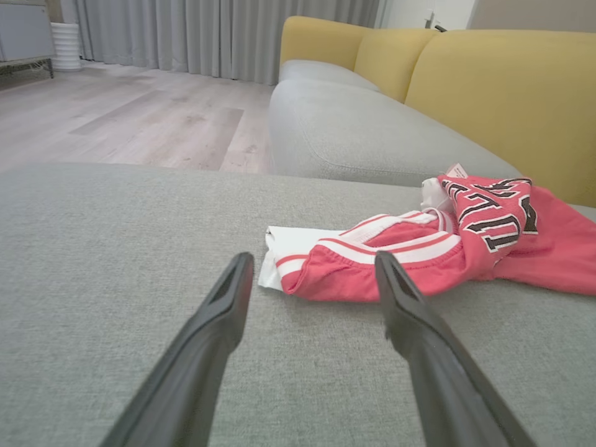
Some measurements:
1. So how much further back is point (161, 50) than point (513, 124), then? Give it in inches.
~95.2 in
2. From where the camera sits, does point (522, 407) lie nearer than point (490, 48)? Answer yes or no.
yes
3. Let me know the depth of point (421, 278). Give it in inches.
~7.6 in
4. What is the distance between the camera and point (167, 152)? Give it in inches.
~54.6 in
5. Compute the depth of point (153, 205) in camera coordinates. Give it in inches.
~11.6 in
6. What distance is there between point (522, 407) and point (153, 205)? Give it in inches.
~12.7 in
